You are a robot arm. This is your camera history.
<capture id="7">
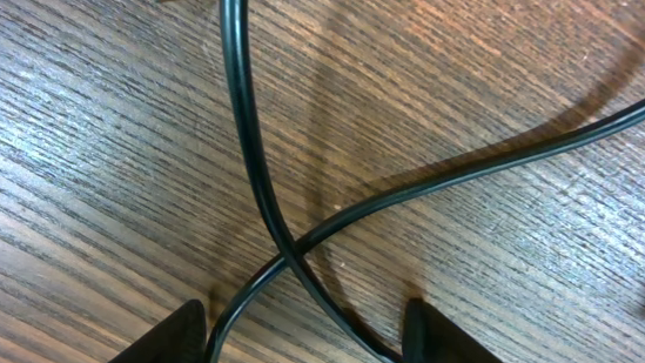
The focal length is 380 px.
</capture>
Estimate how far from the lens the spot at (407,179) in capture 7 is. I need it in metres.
Depth: 0.084m.
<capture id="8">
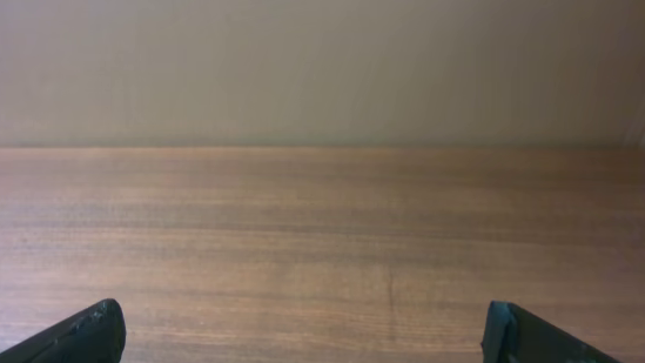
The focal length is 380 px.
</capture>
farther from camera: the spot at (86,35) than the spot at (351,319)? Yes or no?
Yes
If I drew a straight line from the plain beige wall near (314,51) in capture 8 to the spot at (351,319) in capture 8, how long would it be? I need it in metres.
It comes to 0.403m.
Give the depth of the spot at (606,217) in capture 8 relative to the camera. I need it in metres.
0.453m.
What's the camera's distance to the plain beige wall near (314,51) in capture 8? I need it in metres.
About 0.574m.
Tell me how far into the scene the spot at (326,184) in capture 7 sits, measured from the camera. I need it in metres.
The camera is 0.085m from the spot at (326,184) in capture 7.
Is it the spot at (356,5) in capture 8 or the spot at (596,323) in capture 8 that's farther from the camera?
It would be the spot at (356,5) in capture 8.
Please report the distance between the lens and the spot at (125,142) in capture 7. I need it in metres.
Depth: 0.083m.
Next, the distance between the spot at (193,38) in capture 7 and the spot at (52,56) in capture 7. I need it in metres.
It's about 0.031m.
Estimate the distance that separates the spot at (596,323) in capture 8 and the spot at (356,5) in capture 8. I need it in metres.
They're about 0.465m apart.
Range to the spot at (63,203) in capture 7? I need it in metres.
Roughly 0.089m from the viewpoint.
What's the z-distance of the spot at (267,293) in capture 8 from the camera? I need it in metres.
The camera is 0.351m from the spot at (267,293) in capture 8.
